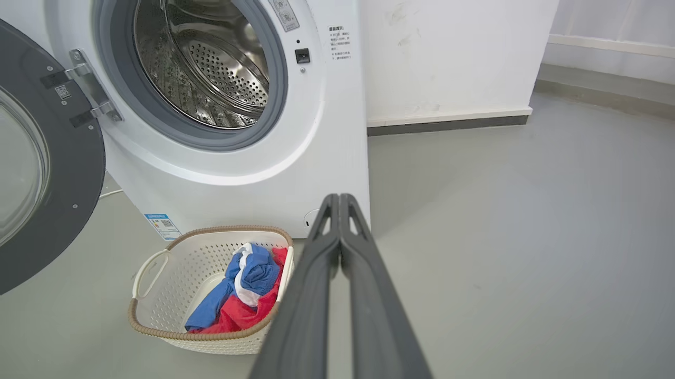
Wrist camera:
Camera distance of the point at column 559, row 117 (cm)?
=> 108.8cm
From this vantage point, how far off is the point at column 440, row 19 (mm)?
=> 863mm
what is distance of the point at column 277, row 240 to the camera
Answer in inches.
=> 23.6in
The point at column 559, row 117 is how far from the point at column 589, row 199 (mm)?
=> 540mm
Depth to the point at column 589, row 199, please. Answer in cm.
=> 73.0cm
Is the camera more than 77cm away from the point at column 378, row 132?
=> yes
